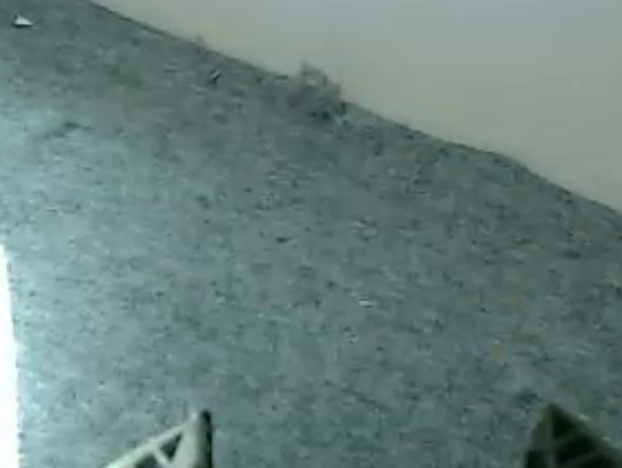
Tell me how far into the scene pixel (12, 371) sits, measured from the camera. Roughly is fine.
From the lens, pixel (12, 371) is about 13 inches away.
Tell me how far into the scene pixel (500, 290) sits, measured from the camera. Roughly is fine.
From the lens, pixel (500, 290) is about 16 inches away.
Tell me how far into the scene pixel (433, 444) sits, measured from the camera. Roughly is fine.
From the lens, pixel (433, 444) is about 13 inches away.
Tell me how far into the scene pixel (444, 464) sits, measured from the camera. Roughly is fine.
From the lens, pixel (444, 464) is about 13 inches away.
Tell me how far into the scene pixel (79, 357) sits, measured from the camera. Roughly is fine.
From the lens, pixel (79, 357) is about 13 inches away.
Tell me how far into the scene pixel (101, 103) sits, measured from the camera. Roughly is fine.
From the lens, pixel (101, 103) is about 19 inches away.
